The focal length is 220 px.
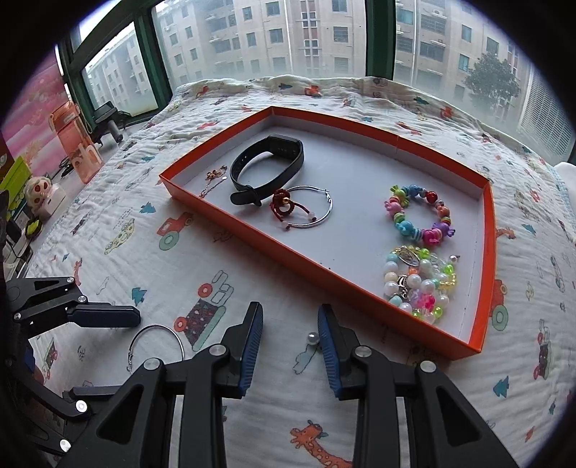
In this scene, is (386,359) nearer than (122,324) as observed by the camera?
Yes

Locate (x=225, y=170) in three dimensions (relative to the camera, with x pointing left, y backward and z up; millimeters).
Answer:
(71, -232, 89)

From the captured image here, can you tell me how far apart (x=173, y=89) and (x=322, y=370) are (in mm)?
773

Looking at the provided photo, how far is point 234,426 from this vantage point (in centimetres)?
9.3

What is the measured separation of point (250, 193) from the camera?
0.18 meters

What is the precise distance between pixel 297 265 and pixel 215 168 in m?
0.17

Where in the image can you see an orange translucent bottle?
(73, 142)

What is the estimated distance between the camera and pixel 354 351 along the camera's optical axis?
0.08 meters

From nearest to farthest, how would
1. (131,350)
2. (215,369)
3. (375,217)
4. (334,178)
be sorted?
(215,369)
(131,350)
(375,217)
(334,178)

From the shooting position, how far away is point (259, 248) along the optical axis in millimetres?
155

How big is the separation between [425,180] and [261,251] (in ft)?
0.61

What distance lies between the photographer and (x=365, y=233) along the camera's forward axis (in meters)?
0.16

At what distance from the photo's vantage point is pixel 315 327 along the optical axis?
0.13 m

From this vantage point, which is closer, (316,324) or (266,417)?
(266,417)

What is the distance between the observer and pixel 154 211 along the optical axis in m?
0.21

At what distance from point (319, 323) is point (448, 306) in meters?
0.09

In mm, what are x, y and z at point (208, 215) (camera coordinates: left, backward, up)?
(67, -176, 28)

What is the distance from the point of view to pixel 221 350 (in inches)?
3.08

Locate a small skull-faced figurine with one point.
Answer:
[37, 189]
